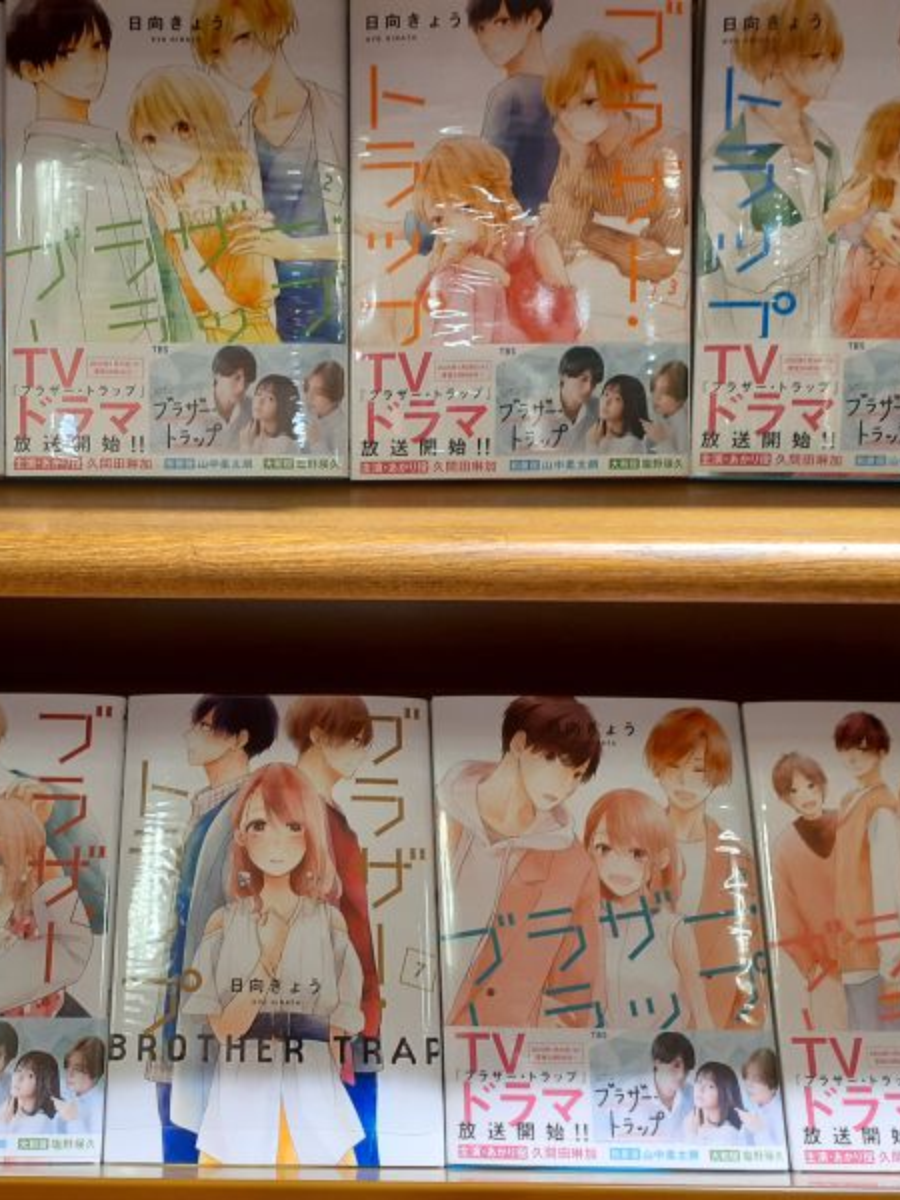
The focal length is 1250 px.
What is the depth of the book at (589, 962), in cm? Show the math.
Opposite edges: (615, 698), (615, 1170)
True size ≈ 19.2 cm
Size in the image = 1170 - 698 = 472 px
Depth = focal length * true size / size in the image = 1250 * 19.2 / 472 = 50.8 cm
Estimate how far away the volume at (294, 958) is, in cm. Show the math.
Opposite edges: (271, 695), (271, 1165)
True size ≈ 19.1 cm
Size in the image = 1165 - 695 = 470 px
Depth = focal length * true size / size in the image = 1250 * 19.1 / 470 = 50.8 cm
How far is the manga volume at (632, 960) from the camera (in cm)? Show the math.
Opposite edges: (609, 698), (609, 1169)
True size ≈ 19.1 cm
Size in the image = 1169 - 698 = 471 px
Depth = focal length * true size / size in the image = 1250 * 19.1 / 471 = 50.7 cm
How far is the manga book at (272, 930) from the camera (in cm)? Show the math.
Opposite edges: (272, 696), (272, 1165)
True size ≈ 19.1 cm
Size in the image = 1165 - 696 = 469 px
Depth = focal length * true size / size in the image = 1250 * 19.1 / 469 = 50.9 cm
